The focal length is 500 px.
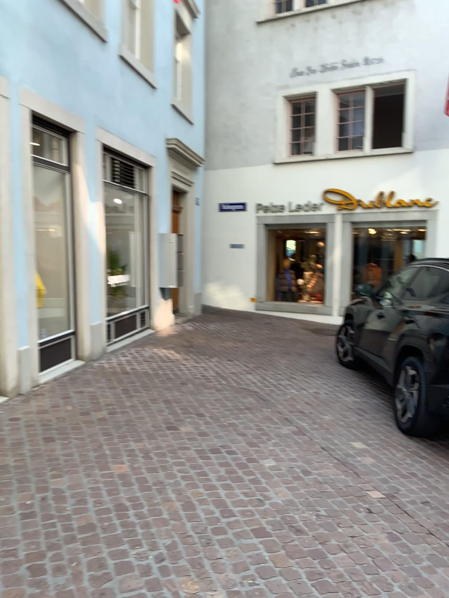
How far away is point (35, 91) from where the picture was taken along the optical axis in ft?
15.2

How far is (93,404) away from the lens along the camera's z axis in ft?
14.4

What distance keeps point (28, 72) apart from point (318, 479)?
4.27 meters

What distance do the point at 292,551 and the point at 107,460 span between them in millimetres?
1391

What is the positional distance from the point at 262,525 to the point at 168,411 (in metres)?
1.85

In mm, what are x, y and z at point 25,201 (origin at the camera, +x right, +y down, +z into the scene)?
(-1805, -872, 4500)

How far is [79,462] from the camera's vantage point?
3232 mm

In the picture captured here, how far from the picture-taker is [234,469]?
3.34m

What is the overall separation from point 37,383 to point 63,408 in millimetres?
761

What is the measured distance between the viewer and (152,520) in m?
2.63

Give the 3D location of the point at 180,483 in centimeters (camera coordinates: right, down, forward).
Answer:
(-28, 115, 307)

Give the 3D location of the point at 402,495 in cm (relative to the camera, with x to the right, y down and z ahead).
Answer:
(114, 128, 322)

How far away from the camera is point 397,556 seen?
8.34 ft

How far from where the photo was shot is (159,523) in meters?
2.62

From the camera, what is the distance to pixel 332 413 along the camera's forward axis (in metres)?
4.74

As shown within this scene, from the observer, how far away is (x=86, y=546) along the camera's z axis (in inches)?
93.3
